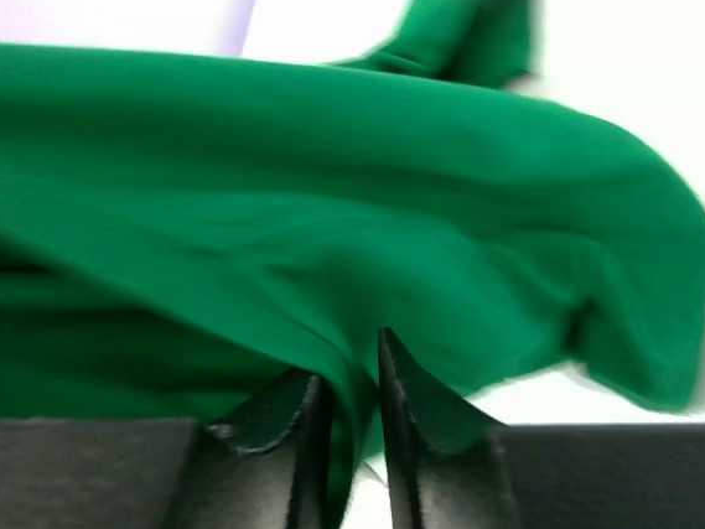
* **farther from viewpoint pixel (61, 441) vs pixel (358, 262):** pixel (358, 262)
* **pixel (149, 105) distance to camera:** 12.6 cm
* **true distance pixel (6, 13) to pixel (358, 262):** 61.3 cm
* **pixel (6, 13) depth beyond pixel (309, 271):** 40.2 cm
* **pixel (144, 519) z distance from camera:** 3.7 cm
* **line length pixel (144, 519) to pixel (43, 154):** 11.7 cm
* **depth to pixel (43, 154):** 12.4 cm
